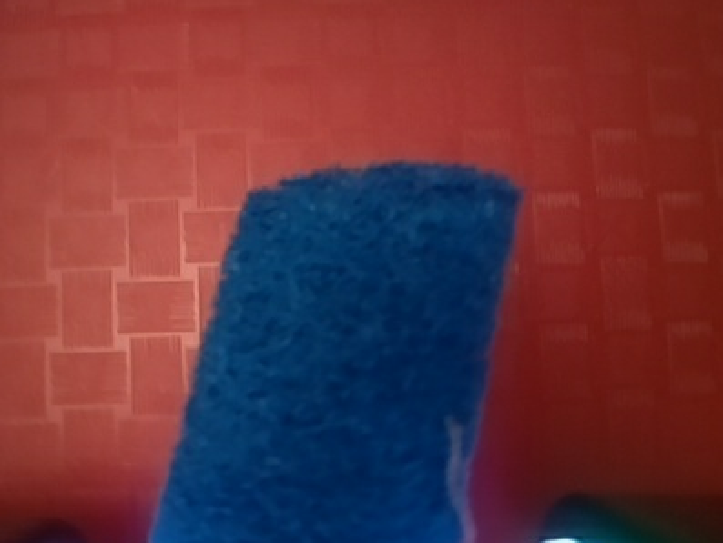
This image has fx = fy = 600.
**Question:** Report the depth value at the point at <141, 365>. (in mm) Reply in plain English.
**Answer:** The depth of the point at <141, 365> is 74 mm.

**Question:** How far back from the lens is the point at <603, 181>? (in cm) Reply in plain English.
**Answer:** Along the camera's viewing axis, the point at <603, 181> is 9 cm out.

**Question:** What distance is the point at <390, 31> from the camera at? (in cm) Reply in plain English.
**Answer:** The point at <390, 31> has a depth from the camera of 9 cm.

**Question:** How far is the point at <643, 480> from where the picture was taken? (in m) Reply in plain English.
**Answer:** Relative to the camera, the point at <643, 480> sits at a depth of 0.08 m.

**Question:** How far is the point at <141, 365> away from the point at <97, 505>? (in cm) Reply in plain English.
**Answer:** Measured in 3D, the distance from the point at <141, 365> to the point at <97, 505> is 2 cm.

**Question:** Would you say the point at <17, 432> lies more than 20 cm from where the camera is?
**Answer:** Nope.

